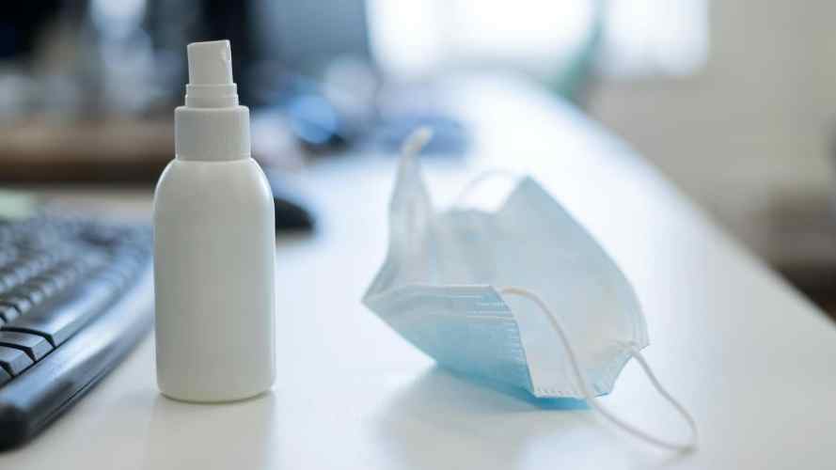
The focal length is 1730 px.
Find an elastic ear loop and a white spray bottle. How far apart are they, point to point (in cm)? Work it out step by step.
Elastic ear loop: at (595, 400), depth ~ 64.4 cm
White spray bottle: at (213, 246), depth ~ 64.4 cm
Difference across the image ~ 15.4 cm
Depth difference = 64.4 - 64.4 = 0.0 cm
Straight-line distance = sqrt(difference across the image**2 + depth difference**2) = sqrt(15.4**2 + 0.0**2) = 15.4 cm
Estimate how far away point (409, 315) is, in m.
0.689
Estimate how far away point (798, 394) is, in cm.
68.9
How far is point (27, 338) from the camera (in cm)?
64.9
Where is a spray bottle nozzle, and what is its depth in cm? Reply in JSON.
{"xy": [211, 75], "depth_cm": 64.8}
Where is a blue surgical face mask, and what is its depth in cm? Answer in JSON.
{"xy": [510, 294], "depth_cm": 68.8}
